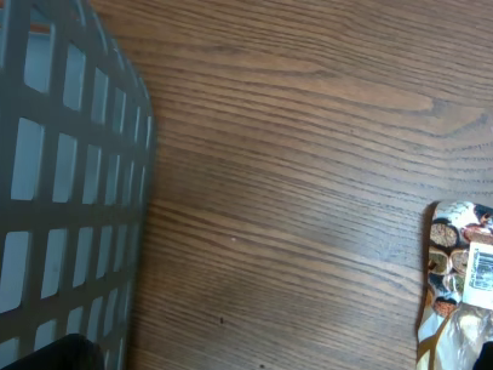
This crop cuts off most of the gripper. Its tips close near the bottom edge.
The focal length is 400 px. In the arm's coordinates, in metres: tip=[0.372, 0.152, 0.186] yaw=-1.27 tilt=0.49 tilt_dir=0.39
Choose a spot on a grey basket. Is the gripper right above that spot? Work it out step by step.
Grey basket: pixel (24, 135)
Spot straight below the gripper: (296, 273)
Error right in the image ~ -0.089 m
Error up in the image ~ 0.063 m
Image right, in the arm's axes = (cos(yaw), sin(yaw)) = (cos(-1.27), sin(-1.27)) = (0.296, -0.955)
Image up, in the arm's axes = (-sin(yaw), cos(yaw)) = (0.955, 0.296)
Move = error right * image right + error up * image up = -0.089 * (0.296, -0.955) + 0.063 * (0.955, 0.296) = (0.034, 0.104) m
Target = tip + move = (0.372, 0.152) + (0.034, 0.104) = (0.406, 0.256) m
Length of the move = sqrt(0.034**2 + 0.104**2) = 0.109 m
Lined up (within 0.02 m)? 0.109 >= 0.02, so no
